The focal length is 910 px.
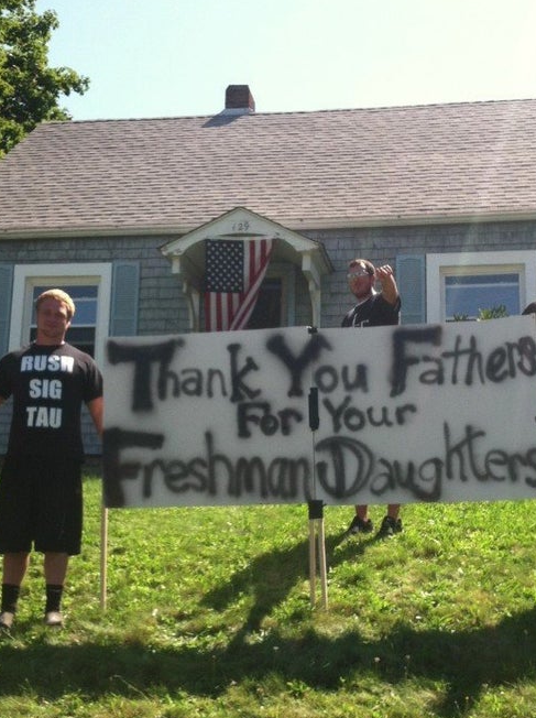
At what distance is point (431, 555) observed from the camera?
5.68 metres

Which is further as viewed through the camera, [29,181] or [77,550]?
[29,181]

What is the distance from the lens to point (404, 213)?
1285cm

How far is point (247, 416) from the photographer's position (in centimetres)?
521

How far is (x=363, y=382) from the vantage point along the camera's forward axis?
519 centimetres

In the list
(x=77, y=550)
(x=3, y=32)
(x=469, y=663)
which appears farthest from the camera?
(x=3, y=32)

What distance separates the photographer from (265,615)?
4784mm

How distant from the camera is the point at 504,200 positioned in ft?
41.9

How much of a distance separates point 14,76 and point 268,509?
2082 centimetres

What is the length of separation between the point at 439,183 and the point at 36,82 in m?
16.4

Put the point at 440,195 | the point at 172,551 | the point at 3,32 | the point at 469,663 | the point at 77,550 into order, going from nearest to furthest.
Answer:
the point at 469,663
the point at 77,550
the point at 172,551
the point at 440,195
the point at 3,32

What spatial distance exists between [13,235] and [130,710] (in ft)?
35.5

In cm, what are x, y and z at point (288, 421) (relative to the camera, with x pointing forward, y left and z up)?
(517, -12, -36)

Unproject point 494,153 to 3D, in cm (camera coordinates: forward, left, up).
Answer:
(1431, -356, 322)

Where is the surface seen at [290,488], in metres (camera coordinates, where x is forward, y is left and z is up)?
(5.05, -0.12, -0.72)

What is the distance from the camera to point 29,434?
4906mm

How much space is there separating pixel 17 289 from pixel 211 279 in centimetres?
316

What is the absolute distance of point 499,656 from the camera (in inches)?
158

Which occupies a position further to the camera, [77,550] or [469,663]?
[77,550]

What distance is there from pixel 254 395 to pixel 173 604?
127 centimetres

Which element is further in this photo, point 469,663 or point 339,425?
point 339,425

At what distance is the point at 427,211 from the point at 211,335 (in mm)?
8070

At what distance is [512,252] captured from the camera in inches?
490
